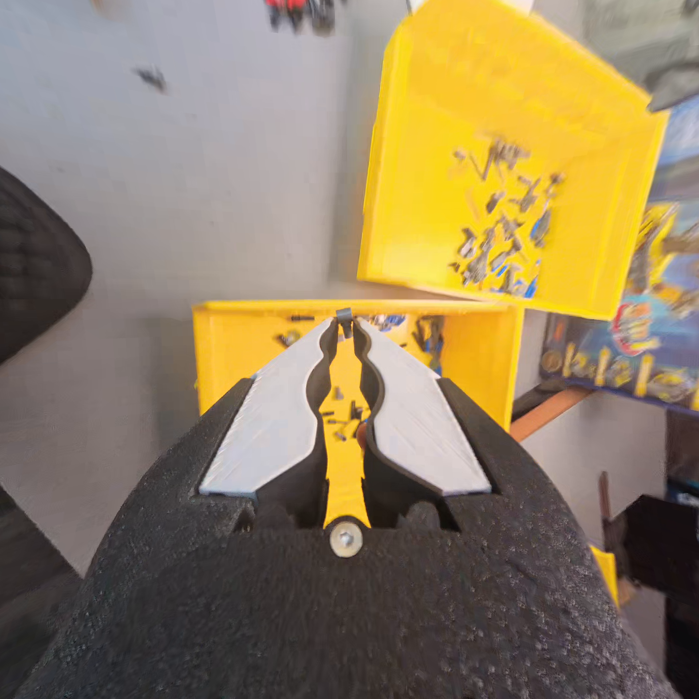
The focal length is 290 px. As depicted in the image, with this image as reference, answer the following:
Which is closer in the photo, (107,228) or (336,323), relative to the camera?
(336,323)

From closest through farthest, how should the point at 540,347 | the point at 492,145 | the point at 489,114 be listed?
the point at 489,114, the point at 492,145, the point at 540,347

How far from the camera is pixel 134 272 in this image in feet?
0.83

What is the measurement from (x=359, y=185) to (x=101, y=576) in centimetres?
33.7

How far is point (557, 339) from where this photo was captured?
0.43 m

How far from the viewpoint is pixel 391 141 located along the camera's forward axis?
0.848 ft

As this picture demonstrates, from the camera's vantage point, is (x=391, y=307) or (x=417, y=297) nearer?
(x=391, y=307)

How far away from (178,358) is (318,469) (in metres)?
0.26

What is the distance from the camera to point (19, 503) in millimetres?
249

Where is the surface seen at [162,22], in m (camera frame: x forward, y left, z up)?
(0.229, 0.146, 0.255)

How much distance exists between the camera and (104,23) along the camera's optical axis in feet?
0.71

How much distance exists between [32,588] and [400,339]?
1.40 meters

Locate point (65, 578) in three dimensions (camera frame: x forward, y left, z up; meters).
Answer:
(0.938, 0.907, -0.732)

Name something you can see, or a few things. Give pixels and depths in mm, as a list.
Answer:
- small grey peg [344,317]: 143 mm

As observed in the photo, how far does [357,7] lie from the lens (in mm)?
275

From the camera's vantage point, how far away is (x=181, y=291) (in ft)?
0.88

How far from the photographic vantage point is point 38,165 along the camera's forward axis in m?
0.22

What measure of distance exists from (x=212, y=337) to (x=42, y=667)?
215 millimetres
